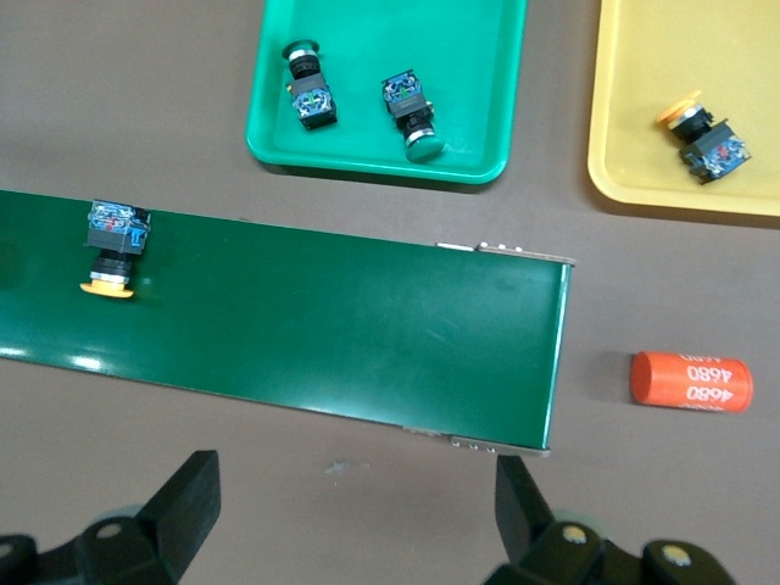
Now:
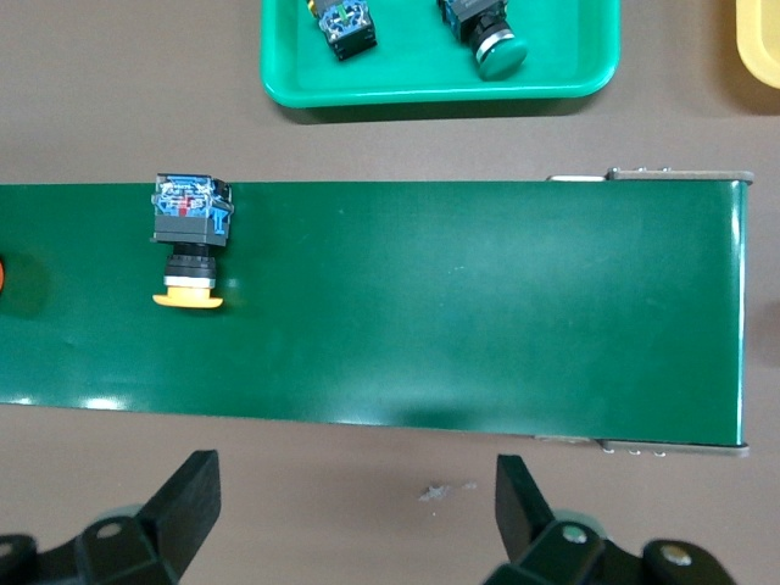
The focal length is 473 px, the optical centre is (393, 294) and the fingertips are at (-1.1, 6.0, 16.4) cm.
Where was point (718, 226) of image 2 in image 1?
[547, 293]
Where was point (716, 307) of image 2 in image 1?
[539, 351]
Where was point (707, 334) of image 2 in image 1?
[530, 369]
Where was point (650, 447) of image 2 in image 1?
[484, 444]
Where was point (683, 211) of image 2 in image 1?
[525, 280]
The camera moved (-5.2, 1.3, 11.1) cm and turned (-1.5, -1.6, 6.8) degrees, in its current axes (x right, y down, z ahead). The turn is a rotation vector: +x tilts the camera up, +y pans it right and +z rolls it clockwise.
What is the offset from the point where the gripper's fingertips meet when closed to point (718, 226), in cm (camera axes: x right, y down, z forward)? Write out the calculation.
Same point in image 1: (547, 293)
Lens distortion: small
Corrected for the turn = (547, 293) rotated by (1.5, 1.6, -6.8) degrees = (560, 261)
Parallax in x = 560 − 718 = -158 px
Pixels from centre = 560 − 393 = 167 px
Depth = (focal length × move right − pixels from centre × move ahead) ÷ parallax = (473 × (-5.2) − 167 × 11.1) ÷ (-158) = (-2459.6 − 1853.7) ÷ (-158) = -4313.3 ÷ (-158) = 27.3 cm
Right of the camera ≈ 19.0 cm
Down from the camera ≈ -4.0 cm
Offset = (right, down, depth) − fingertips = (19.0, -4.0, 27.3) − (-1.1, 6.0, 16.4) = (20.1, -10.0, 10.9) cm
Between the fingers? no
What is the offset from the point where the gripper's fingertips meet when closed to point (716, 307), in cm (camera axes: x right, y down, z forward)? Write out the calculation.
Same point in image 1: (539, 351)
Lens distortion: small
Corrected for the turn = (539, 351) rotated by (1.5, 1.6, -6.8) degrees = (558, 320)
Parallax in x = 558 − 716 = -158 px
Pixels from centre = 558 − 393 = 165 px
Depth = (focal length × move right − pixels from centre × move ahead) ÷ parallax = (473 × (-5.2) − 165 × 11.1) ÷ (-158) = (-2459.6 − 1831.5) ÷ (-158) = -4291.1 ÷ (-158) = 27.2 cm
Right of the camera ≈ 18.8 cm
Down from the camera ≈ 0.8 cm
Offset = (right, down, depth) − fingertips = (18.8, 0.8, 27.2) − (-1.1, 6.0, 16.4) = (19.9, -5.2, 10.8) cm
Between the fingers? no
